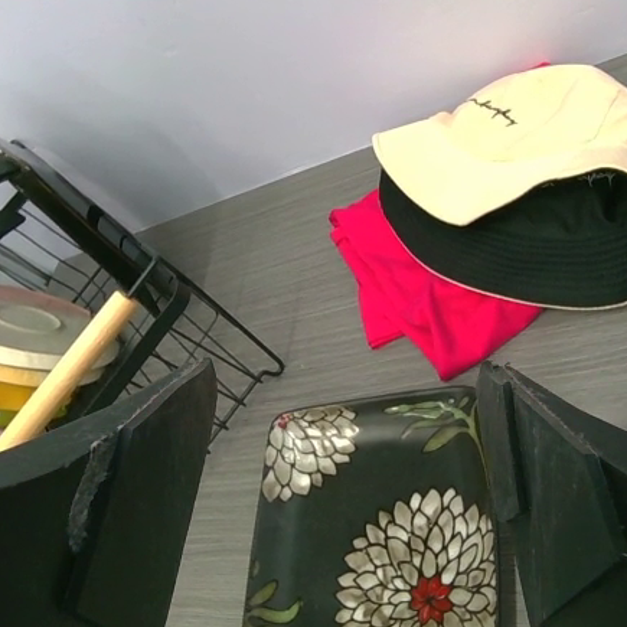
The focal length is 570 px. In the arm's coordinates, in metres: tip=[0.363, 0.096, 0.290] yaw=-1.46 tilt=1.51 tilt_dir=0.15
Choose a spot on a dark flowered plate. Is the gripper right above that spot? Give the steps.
Dark flowered plate: pixel (384, 544)
Where the gripper would land: (574, 568)
Gap right in the picture ≈ -0.127 m
Gap up in the picture ≈ 0.027 m
Picture right, in the arm's axes = (cos(yaw), sin(yaw)) = (cos(-1.46), sin(-1.46)) = (0.111, -0.994)
Picture up, in the arm's axes = (-sin(yaw), cos(yaw)) = (0.994, 0.111)
Move = gap right · picture right + gap up · picture up = -0.127 · (0.111, -0.994) + 0.027 · (0.994, 0.111) = (0.013, 0.129) m
Goal = tip + move = (0.363, 0.096) + (0.013, 0.129) = (0.376, 0.225) m
Distance to move = √(0.013² + 0.129²) = 0.130 m
Lined up (within 0.02 m)? 0.130 ≥ 0.02, so no
